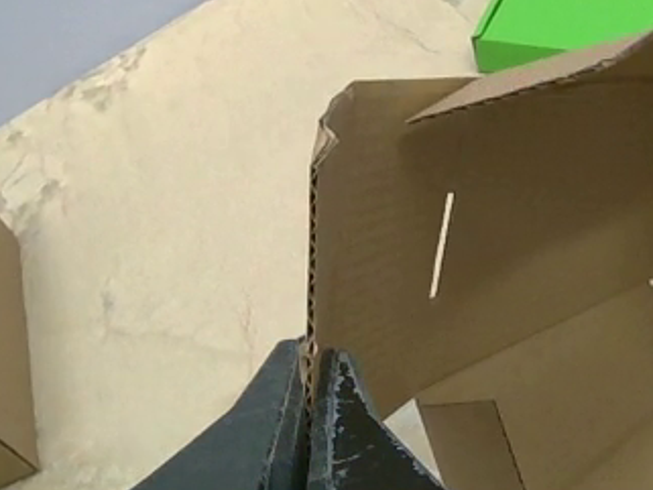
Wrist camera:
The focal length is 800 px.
Depth of the surface at (588, 236) from the viewer?
[A] 240 millimeters [B] 523 millimeters [C] 110 millimeters [D] 51 millimeters
A
Which is further off, the surface at (139, 454) or the surface at (53, 326)?
[A] the surface at (139, 454) [B] the surface at (53, 326)
B
What's the depth to the surface at (273, 330)?
[A] 138 millimeters [B] 77 millimeters [C] 248 millimeters [D] 444 millimeters
D
The surface at (33, 240) farther than the surface at (617, 440) by?
[A] 404 millimeters [B] 121 millimeters [C] 271 millimeters [D] 181 millimeters
C
How far away from the viewer does the surface at (218, 212) sit?
[A] 823 millimeters [B] 512 millimeters
B
Next, the distance between the surface at (617, 440) and the surface at (588, 236).
[A] 39 millimeters [B] 311 millimeters [C] 156 millimeters [D] 78 millimeters
D
